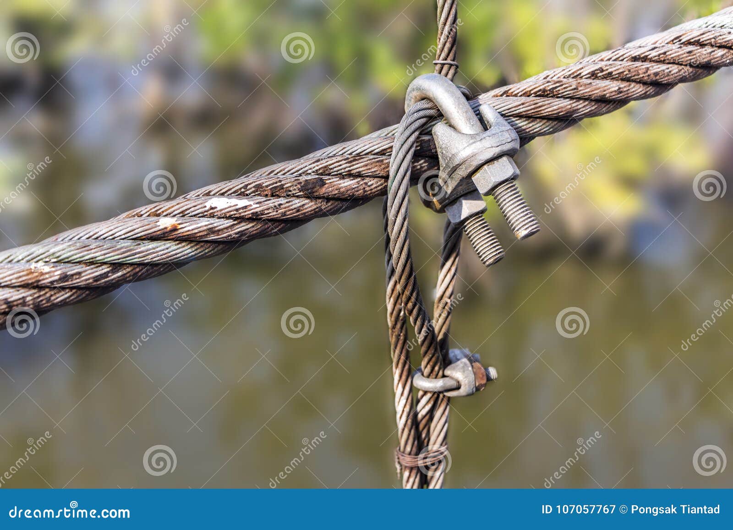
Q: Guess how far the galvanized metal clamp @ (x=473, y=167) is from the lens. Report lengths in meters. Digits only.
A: 0.374
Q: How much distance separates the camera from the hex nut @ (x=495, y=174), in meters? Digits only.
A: 0.373
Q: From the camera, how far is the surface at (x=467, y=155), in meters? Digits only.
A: 0.373
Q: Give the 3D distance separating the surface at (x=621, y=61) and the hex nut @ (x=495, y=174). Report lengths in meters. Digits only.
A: 0.107
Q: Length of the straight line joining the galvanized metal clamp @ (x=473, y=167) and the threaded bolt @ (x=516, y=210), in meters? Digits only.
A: 0.027
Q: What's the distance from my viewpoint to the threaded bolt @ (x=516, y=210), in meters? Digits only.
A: 0.371
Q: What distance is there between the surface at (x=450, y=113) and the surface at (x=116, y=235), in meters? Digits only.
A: 0.161
